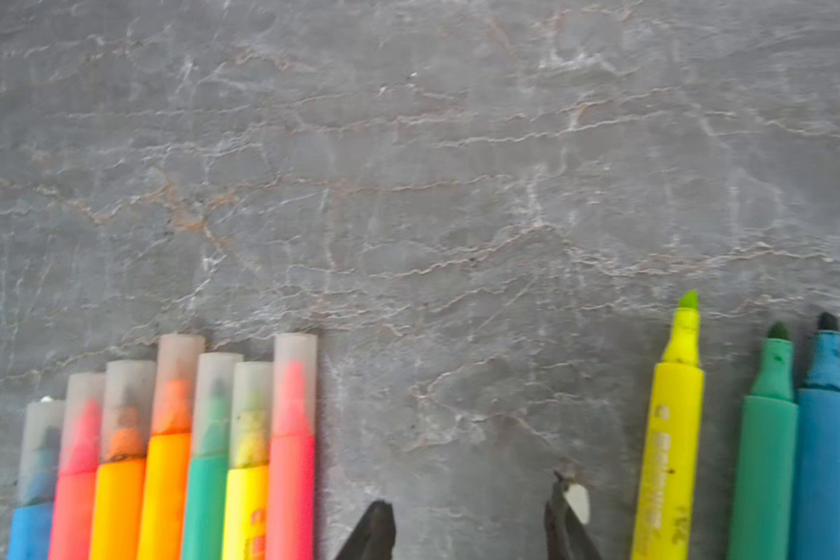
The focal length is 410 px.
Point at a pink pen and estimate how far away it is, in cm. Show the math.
Position in the image: (290, 509)
Edges: (268, 493), (314, 495)
Size in the image = √((314 − 268)² + (495 − 493)²) = 46 px
Actual size ≈ 1.5 cm
Distance = focal length × actual size ÷ size in the image = 410 × 1.5 ÷ 46 = 13.4 cm
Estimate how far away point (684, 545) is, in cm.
12.4
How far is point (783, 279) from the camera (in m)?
0.152
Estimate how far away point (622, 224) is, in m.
0.163
